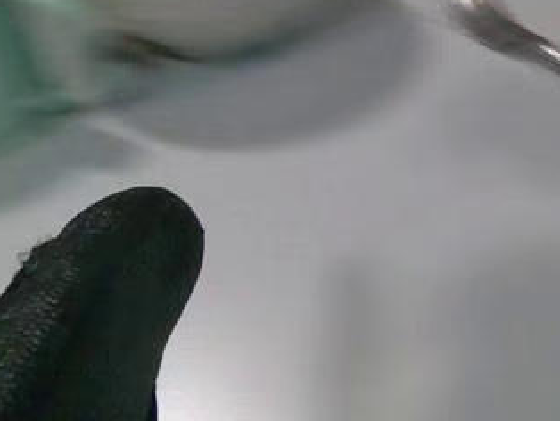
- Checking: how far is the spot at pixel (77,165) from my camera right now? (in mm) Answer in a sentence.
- Measured from the camera, the spot at pixel (77,165) is 308 mm away.
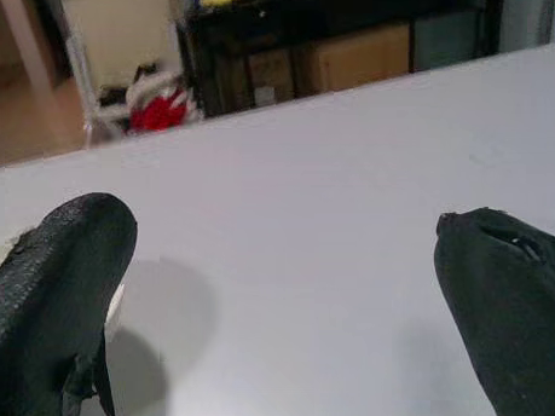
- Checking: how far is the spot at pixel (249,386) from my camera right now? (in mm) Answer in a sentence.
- Measured from the camera, the spot at pixel (249,386) is 281 mm away.
